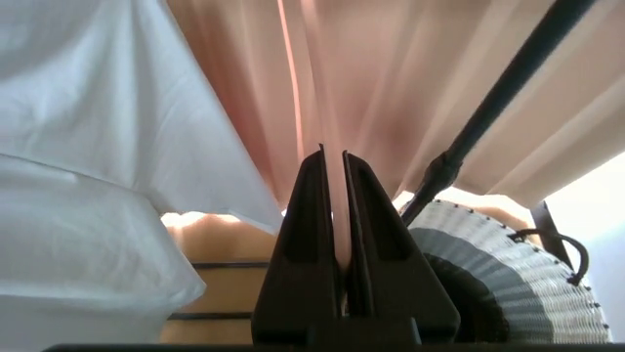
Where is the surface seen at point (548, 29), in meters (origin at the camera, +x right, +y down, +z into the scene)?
(0.156, -0.097, 0.207)

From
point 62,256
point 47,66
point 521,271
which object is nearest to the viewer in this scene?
point 47,66

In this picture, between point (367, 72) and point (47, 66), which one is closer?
point (47, 66)

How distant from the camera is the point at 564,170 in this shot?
0.930m

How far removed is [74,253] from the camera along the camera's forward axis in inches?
14.88

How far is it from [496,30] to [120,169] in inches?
24.78

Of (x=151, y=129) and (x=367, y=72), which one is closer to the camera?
(x=151, y=129)

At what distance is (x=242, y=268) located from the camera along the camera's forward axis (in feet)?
3.385

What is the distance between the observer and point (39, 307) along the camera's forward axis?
1.228 ft

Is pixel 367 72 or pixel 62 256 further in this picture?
pixel 367 72

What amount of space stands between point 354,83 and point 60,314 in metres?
0.610

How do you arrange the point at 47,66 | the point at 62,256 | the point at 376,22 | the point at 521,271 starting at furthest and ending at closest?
1. the point at 521,271
2. the point at 376,22
3. the point at 62,256
4. the point at 47,66

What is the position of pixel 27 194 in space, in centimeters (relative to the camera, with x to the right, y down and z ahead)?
(-26.8, 1.6, 29.0)

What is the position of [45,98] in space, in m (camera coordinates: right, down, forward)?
(-0.220, -0.064, 0.254)

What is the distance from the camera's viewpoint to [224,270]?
3.357ft

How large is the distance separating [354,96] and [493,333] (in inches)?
27.85

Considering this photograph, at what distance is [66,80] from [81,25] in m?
0.048

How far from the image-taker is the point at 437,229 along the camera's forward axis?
0.837 metres

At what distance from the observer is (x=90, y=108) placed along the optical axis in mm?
289

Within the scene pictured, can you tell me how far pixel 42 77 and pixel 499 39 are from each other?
0.659m

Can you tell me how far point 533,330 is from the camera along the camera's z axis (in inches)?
28.50

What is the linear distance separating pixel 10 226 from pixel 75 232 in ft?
0.246

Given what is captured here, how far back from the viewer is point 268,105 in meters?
0.679
